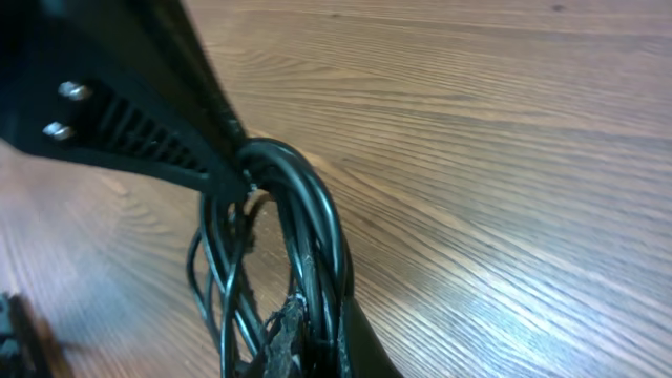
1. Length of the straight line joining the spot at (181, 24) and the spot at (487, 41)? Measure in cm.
34.1 centimetres.
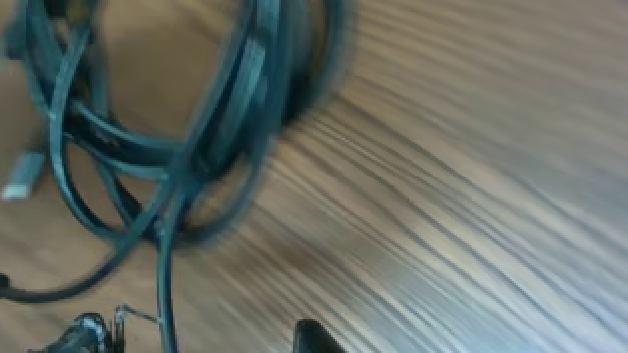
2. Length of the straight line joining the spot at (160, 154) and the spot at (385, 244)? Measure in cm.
12.5 centimetres.
